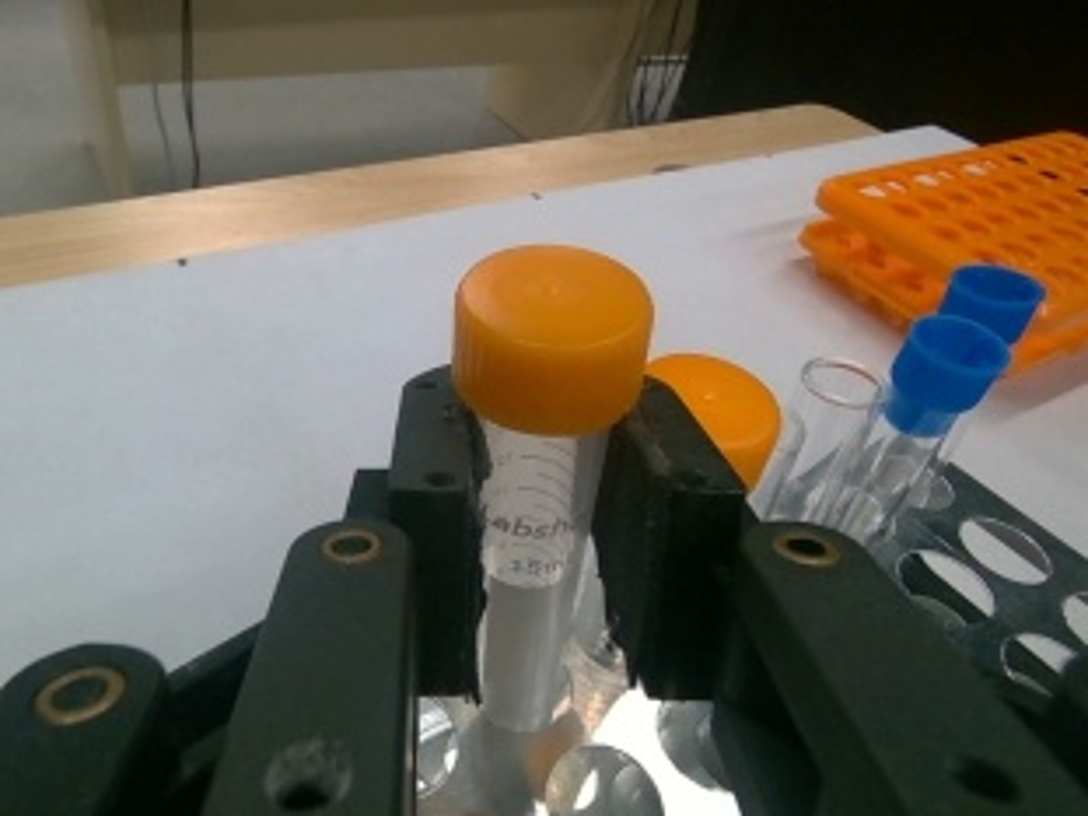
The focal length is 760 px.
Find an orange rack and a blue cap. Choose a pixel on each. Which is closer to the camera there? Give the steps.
Orange rack: pixel (1051, 204), depth ≈ 39.0 cm
Blue cap: pixel (953, 358), depth ≈ 13.3 cm
Compare the depths: 13.3 < 39.0
Closer to the camera: blue cap
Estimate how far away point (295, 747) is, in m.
0.05
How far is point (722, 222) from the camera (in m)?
0.44
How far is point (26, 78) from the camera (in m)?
2.18
